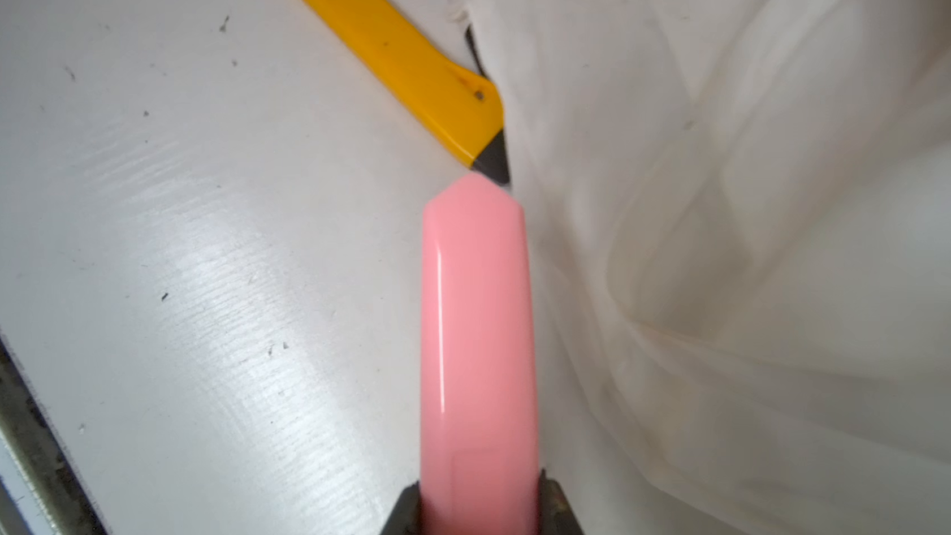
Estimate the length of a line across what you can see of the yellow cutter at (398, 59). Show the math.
Actual size ≈ 2.8 cm
Edges: (379, 79), (423, 35)
Apparent size = √((423 - 379)² + (79 - 35)²) = 62 px
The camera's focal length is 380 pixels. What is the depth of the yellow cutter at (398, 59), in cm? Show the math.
Distance = focal length × actual size / apparent size = 380 × 2.8 / 62 = 17.2 cm
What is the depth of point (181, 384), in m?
0.171
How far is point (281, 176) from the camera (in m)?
0.178
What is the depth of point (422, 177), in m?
0.187
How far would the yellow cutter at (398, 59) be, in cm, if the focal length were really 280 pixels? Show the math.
Distance = focal length × actual size / apparent size = 280 × 2.8 / 62 = 12.6 cm
